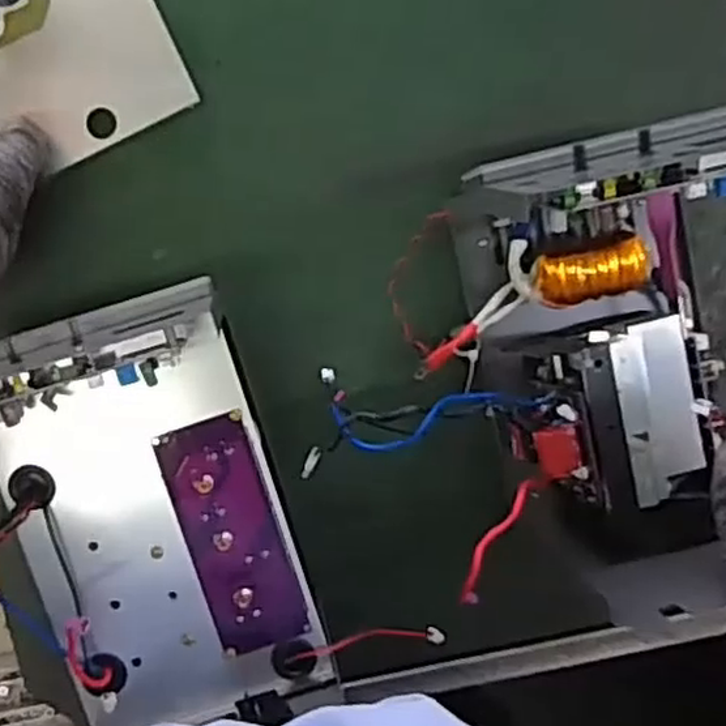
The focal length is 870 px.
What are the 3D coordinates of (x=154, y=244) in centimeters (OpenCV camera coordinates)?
(-14.2, -8.0, 59.2)

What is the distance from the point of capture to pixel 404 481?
61.8cm

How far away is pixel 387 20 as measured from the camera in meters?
0.648

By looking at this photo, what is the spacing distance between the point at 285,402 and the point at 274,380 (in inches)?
0.71

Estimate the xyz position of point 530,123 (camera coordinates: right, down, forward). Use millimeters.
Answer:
(115, -166, 648)

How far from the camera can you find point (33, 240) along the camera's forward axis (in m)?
0.582

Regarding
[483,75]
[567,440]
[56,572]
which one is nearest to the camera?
[56,572]

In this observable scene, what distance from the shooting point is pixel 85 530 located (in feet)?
1.566

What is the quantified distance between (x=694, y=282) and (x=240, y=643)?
384 mm

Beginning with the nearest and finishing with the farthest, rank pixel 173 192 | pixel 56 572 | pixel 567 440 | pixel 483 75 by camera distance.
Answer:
pixel 56 572 → pixel 567 440 → pixel 173 192 → pixel 483 75

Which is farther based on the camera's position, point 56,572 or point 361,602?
point 361,602

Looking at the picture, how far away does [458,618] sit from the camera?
61.4 centimetres

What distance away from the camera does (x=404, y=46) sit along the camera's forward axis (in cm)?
65.2

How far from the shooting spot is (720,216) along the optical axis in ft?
2.107

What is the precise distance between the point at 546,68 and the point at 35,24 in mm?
346

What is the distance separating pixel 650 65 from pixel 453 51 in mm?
132

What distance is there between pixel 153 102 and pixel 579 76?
29.1cm

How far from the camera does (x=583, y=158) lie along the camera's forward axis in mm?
471

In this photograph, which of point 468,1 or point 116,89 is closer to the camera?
point 116,89

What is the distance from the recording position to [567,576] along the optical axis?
596 mm

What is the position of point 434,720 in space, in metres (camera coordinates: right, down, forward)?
(0.034, 0.171, 0.410)

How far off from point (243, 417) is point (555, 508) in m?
0.241

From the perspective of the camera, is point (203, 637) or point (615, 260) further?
point (615, 260)
